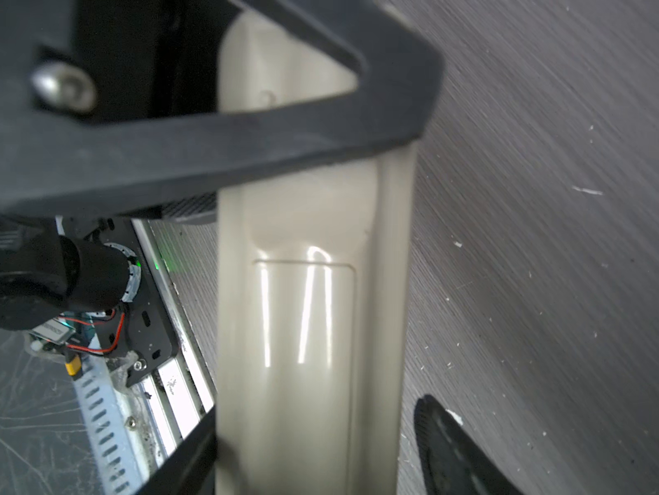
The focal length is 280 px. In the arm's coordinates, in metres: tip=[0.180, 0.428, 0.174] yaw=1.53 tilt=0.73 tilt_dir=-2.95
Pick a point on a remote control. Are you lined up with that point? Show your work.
Remote control: at (305, 300)
Spot straight below the gripper: (324, 409)
Error right in the image ≈ 0.005 m, ignoring height (the point only appears left of the landing spot because of the viewpoint)
Error up in the image ≈ 0.031 m
Image right, in the arm's axes = (cos(yaw), sin(yaw)) = (cos(1.53), sin(1.53)) = (0.041, 0.999)
Image up, in the arm's axes = (-sin(yaw), cos(yaw)) = (-0.999, 0.041)
Move = error right * image right + error up * image up = 0.005 * (0.041, 0.999) + 0.031 * (-0.999, 0.041) = (-0.031, 0.006) m
New position = tip + move = (0.180, 0.428) + (-0.031, 0.006) = (0.149, 0.434) m
Distance to move = sqrt((-0.031)^2 + 0.006^2) = 0.032 m
Lined up (within 0.02 m)? 0.032 >= 0.02, so no
